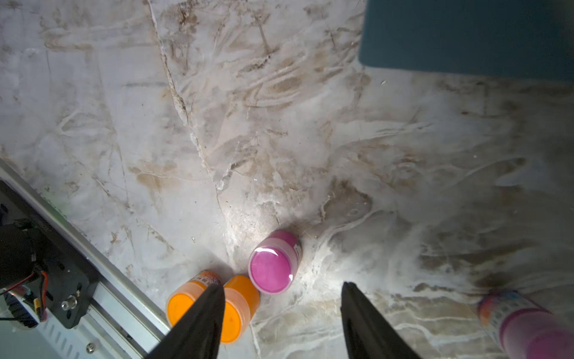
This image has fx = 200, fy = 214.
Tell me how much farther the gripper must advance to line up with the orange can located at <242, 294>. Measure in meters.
Approx. 0.039 meters.

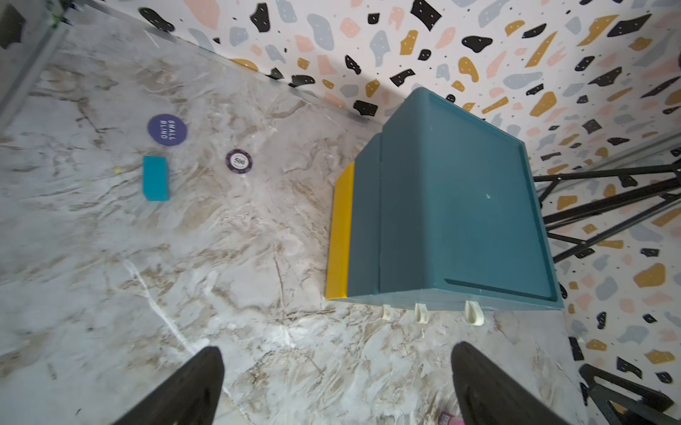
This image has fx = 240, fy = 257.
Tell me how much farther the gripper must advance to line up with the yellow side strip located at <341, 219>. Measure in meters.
Approx. 0.266 meters.

